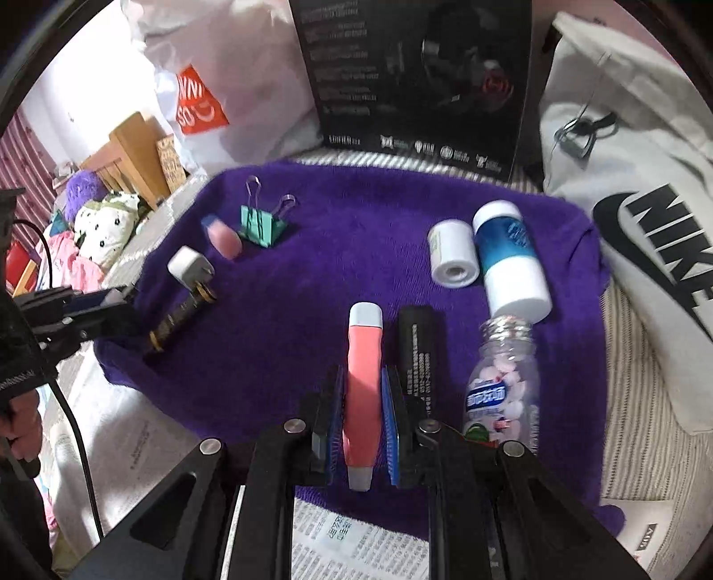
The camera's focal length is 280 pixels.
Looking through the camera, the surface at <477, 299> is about 6.2 inches away.
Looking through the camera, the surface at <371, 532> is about 4.1 inches away.
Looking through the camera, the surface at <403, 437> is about 3.0 inches away.
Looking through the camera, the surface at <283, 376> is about 6.0 inches away.
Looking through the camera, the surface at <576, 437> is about 3.7 inches away.
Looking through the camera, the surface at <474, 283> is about 6.4 inches away.
